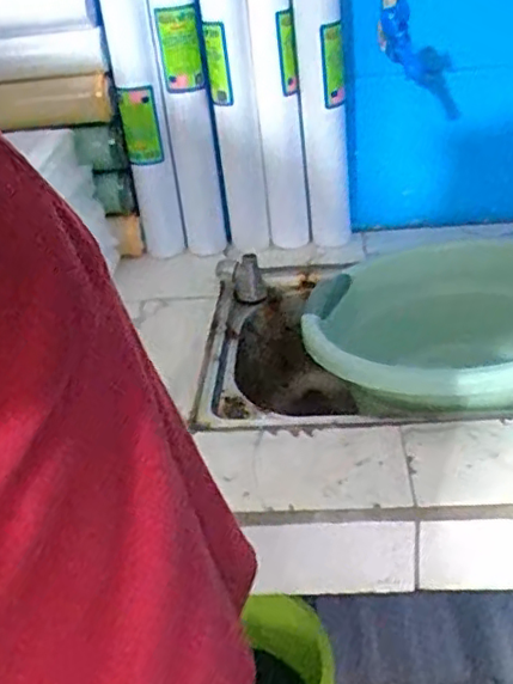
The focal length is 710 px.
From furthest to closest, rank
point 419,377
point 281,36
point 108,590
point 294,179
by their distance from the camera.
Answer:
point 294,179 > point 281,36 > point 419,377 > point 108,590

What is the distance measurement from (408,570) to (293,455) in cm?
14.3

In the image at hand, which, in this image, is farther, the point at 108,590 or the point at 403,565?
the point at 403,565

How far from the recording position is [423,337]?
101.8 cm

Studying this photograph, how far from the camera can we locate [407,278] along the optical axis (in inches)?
39.33

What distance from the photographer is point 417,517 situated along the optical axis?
60.7 centimetres

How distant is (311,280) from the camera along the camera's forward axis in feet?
3.169

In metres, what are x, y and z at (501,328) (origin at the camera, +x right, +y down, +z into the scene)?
(0.325, -0.019, 0.937)

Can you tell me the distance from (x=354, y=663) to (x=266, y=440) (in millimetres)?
802

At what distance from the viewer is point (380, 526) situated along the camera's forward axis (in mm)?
616

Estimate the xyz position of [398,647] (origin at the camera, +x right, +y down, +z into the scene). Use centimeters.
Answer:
(26.2, 56.0, 133.5)

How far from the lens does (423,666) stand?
4.289 ft

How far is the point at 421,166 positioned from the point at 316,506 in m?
0.598

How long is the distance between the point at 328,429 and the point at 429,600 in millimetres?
829

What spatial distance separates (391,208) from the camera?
3.697 feet

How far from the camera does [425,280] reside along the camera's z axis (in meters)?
0.981

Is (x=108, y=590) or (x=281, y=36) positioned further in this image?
(x=281, y=36)

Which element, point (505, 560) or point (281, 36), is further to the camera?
point (281, 36)

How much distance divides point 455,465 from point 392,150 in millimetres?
563

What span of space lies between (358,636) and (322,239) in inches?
30.26

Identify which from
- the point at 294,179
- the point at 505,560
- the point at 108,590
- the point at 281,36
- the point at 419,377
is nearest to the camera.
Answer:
the point at 108,590

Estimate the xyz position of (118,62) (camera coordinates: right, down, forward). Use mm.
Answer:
(-184, -374, 931)

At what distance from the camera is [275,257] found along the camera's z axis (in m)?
1.060
